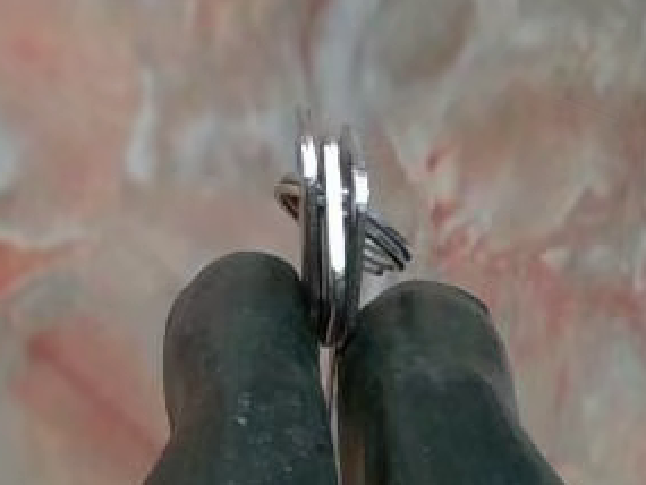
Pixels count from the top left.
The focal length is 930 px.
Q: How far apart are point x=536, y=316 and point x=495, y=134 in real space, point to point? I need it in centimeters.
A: That's roughly 10.0 centimeters.
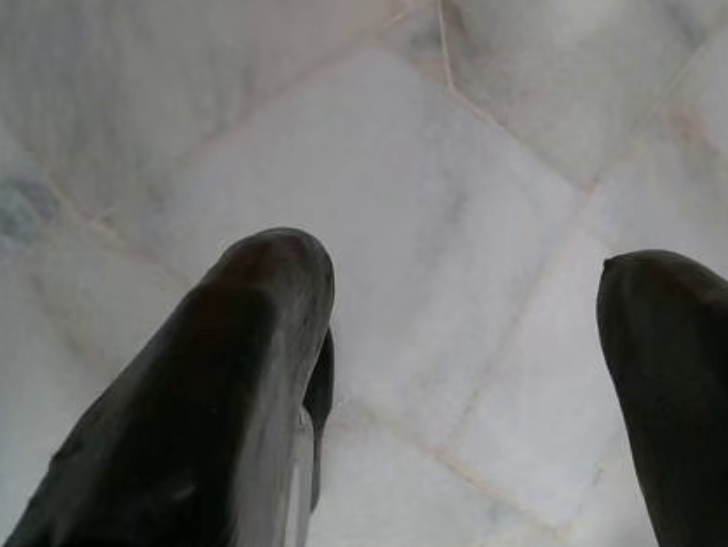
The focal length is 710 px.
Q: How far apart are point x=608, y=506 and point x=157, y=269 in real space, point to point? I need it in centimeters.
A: That's roughly 47.8 centimeters.
